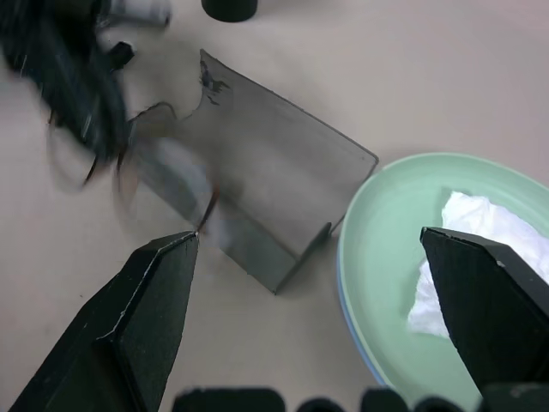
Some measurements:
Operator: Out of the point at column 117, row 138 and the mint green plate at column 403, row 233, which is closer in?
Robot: the point at column 117, row 138
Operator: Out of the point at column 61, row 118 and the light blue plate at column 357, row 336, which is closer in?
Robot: the point at column 61, row 118
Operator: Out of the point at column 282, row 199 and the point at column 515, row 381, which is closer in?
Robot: the point at column 515, row 381
